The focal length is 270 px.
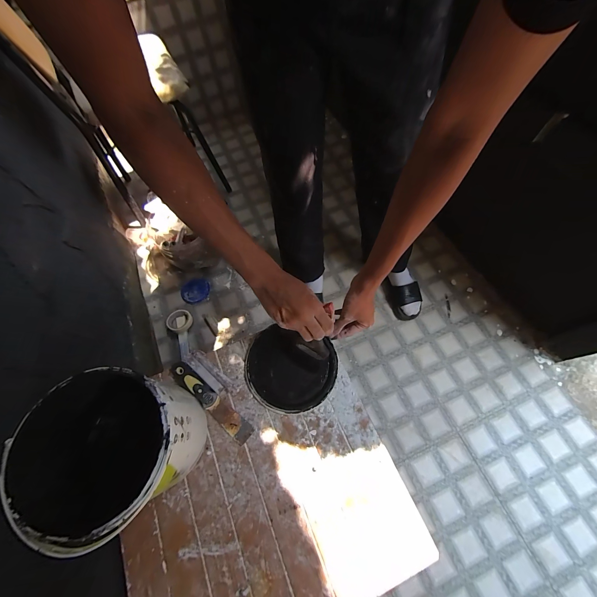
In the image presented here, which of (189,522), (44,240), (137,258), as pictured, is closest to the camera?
(189,522)

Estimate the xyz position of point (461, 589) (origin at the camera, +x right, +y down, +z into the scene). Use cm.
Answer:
(45.6, 81.4, 74.6)

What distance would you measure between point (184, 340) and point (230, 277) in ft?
1.023

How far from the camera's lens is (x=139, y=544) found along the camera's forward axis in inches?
16.65

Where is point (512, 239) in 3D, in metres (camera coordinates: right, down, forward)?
(0.714, -0.196, 0.892)

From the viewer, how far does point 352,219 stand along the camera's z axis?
1256mm

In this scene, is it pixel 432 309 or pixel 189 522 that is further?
pixel 432 309

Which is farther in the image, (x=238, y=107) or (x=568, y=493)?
(x=238, y=107)

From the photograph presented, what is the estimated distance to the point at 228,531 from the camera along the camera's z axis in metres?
0.433

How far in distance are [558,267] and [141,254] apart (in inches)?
61.10

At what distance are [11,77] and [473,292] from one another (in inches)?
70.25

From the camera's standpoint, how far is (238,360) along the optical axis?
21.29 inches

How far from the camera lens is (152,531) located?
0.432 metres

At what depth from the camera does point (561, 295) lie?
2.631 feet

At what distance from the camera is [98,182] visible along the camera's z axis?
1272 millimetres

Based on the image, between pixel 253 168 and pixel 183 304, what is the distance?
85.6 centimetres

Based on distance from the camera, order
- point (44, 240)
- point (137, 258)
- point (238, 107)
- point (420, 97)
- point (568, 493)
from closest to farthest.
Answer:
point (420, 97) < point (44, 240) < point (568, 493) < point (137, 258) < point (238, 107)

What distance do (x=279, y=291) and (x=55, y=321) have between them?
57.9cm

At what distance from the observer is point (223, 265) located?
1185 millimetres

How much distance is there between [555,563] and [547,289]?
79.8cm

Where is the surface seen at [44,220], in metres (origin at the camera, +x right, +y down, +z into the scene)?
(-0.691, -0.211, 0.727)

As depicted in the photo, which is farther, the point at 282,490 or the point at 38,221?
the point at 38,221

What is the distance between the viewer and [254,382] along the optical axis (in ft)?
1.694
